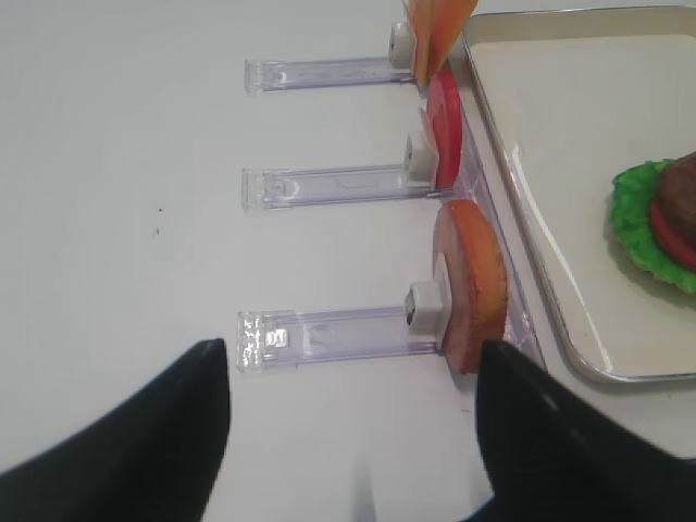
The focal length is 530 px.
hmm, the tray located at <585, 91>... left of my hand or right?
right

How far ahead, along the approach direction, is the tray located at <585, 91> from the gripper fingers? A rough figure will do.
39cm

